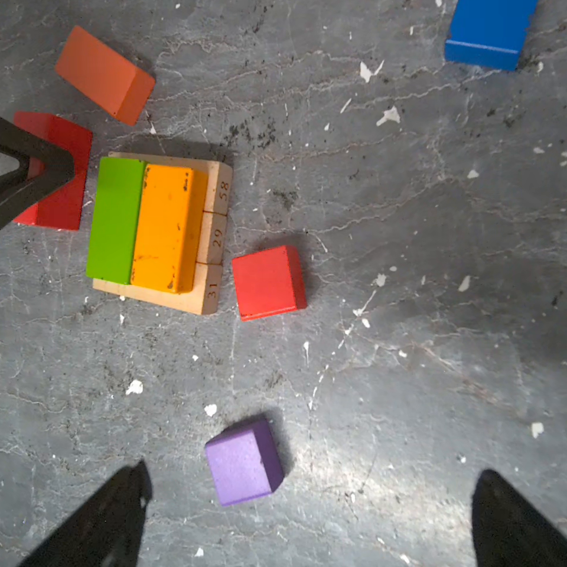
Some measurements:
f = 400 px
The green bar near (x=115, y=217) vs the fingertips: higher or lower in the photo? higher
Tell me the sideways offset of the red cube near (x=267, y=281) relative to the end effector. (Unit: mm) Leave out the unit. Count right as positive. -18
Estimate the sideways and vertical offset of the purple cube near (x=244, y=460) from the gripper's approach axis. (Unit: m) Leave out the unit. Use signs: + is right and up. -0.029, -0.078
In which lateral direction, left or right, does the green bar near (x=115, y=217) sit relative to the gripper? left
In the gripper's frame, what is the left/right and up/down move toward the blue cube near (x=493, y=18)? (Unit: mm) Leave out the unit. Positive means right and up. 77, 98
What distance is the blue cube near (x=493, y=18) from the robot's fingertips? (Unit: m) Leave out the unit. 0.174
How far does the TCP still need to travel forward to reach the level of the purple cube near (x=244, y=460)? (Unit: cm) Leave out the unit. 6.8
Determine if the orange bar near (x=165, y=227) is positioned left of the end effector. yes
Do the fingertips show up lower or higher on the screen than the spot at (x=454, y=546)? higher
